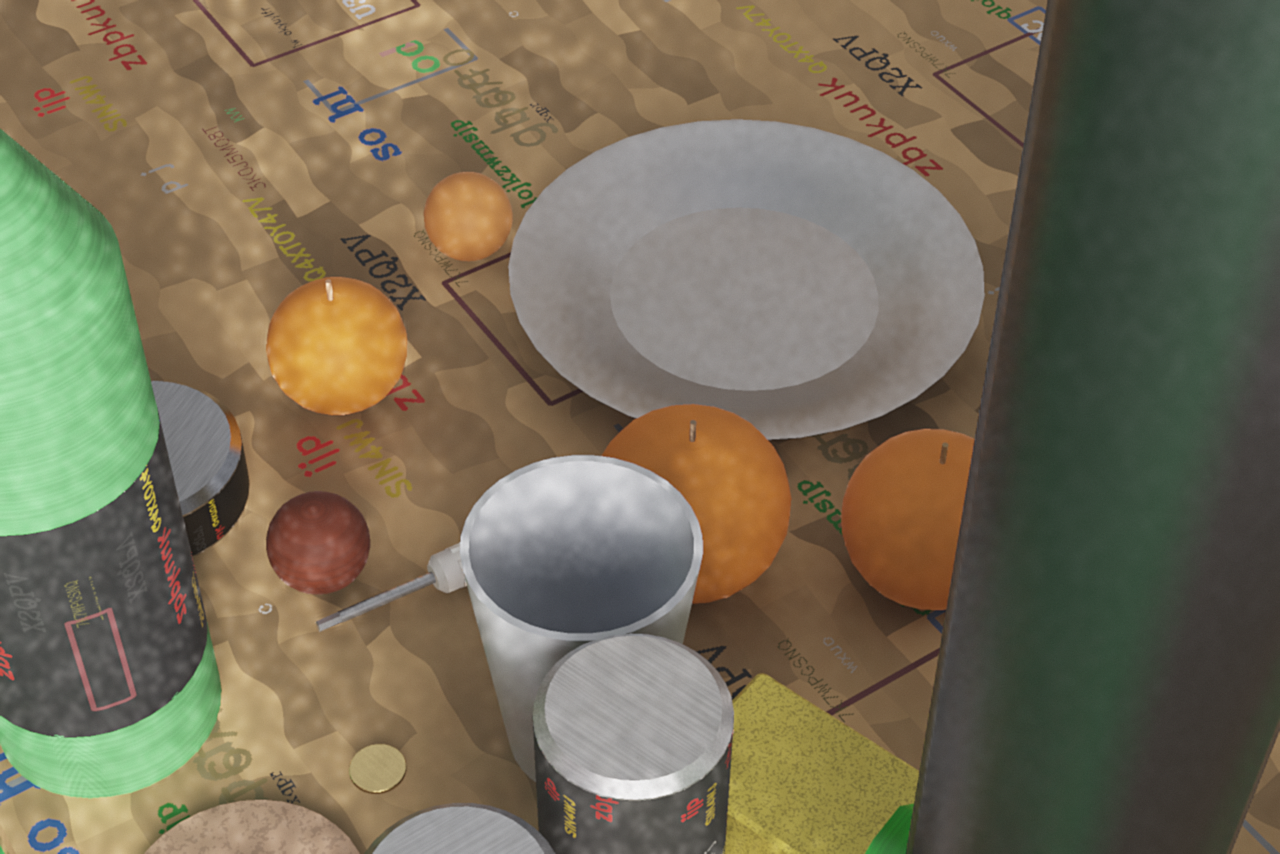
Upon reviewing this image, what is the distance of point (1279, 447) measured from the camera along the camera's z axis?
0.34 meters

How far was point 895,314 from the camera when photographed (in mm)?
970

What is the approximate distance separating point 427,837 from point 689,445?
0.758 feet

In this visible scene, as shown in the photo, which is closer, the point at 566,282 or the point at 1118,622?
the point at 1118,622

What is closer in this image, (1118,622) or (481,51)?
(1118,622)

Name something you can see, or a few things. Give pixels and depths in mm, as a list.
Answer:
- sponge (806, 778): 755 mm
- ball (468, 216): 973 mm

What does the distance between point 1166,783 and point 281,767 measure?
45.7 cm

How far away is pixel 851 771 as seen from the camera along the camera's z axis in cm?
75.8

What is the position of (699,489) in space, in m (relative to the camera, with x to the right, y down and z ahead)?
(0.023, 0.024, 0.807)

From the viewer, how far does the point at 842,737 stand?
76.8 cm

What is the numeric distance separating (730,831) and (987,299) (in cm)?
34.1

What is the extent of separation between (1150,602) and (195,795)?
1.653 feet

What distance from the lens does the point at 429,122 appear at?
1078 millimetres

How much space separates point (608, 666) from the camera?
68.4cm

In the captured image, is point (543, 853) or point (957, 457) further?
point (957, 457)

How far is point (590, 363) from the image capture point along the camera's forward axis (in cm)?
93.4

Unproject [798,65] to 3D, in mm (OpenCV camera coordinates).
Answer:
(86, -196, 1115)

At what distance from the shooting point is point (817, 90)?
43.30 inches
